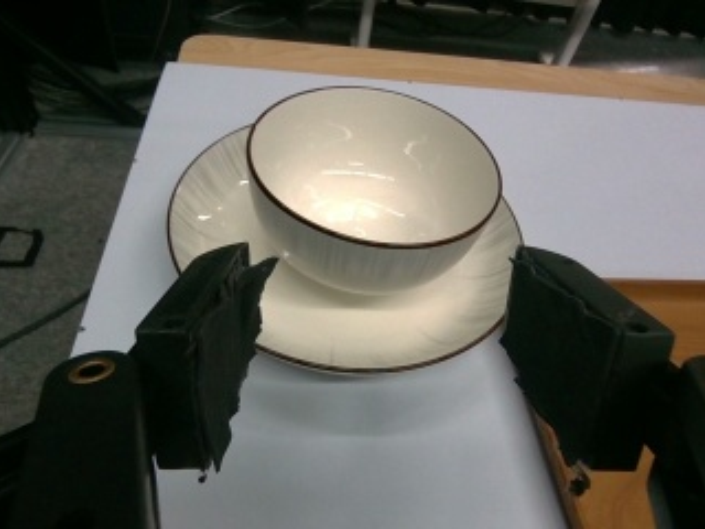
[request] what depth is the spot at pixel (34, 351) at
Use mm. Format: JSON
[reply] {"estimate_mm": 868}
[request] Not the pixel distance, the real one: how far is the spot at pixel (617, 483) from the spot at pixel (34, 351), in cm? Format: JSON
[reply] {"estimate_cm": 97.2}
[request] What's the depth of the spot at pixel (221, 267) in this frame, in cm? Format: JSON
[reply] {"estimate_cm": 8.9}
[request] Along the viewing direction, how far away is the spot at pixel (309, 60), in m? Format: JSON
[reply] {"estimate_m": 0.450}
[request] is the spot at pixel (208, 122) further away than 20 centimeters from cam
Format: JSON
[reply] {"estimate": true}
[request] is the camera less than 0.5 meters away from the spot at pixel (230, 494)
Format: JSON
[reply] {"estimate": true}
